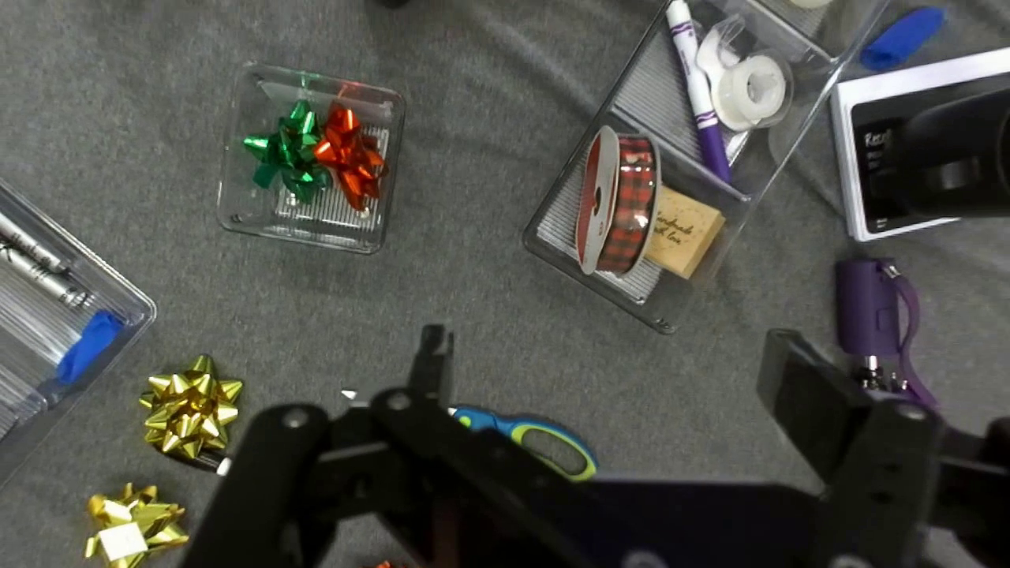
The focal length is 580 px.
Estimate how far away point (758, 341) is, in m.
0.465
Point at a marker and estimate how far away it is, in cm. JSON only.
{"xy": [706, 115], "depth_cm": 42.7}
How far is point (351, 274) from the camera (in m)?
0.432
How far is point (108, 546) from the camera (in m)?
0.403
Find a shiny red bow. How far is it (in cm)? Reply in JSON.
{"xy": [345, 152], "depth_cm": 36.6}
